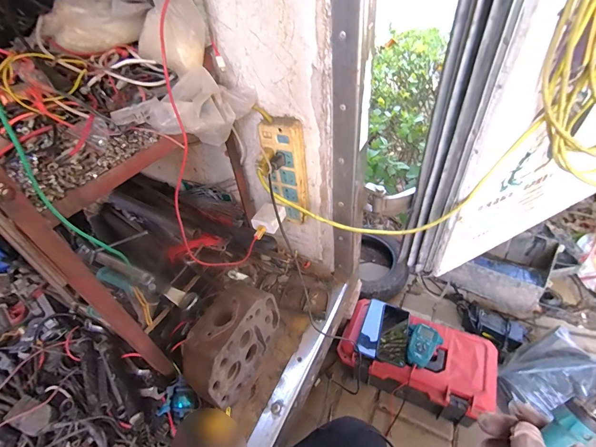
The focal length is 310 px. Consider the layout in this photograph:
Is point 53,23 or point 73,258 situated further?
point 53,23

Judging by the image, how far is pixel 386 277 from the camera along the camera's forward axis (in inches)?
40.68

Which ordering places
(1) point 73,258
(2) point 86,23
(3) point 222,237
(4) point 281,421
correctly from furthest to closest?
(3) point 222,237, (4) point 281,421, (2) point 86,23, (1) point 73,258

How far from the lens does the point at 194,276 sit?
0.681 m

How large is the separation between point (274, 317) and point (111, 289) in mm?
356

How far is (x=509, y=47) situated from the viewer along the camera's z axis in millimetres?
408

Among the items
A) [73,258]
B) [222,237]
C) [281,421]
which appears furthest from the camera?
[222,237]

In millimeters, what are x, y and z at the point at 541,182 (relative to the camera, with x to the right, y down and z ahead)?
(540, -90, 678)

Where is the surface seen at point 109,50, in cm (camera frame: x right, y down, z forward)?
(-29.2, -26.8, 47.3)

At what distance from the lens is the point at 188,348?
51.1 centimetres

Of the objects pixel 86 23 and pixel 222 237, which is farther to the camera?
pixel 222 237

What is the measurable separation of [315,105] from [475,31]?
0.796ft

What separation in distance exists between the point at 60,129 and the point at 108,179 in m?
0.112

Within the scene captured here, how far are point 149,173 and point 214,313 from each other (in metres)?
0.498

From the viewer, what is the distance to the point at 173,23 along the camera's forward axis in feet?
1.461

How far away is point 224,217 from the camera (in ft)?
2.448

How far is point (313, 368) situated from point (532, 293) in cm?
69.6

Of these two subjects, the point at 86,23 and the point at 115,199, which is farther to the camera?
the point at 115,199

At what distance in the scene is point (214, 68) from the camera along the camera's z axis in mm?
501

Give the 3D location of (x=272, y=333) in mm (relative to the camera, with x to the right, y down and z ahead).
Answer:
(-54, 235, 652)

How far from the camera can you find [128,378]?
589 mm

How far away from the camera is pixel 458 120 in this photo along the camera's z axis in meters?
0.499

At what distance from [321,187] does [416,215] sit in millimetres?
218
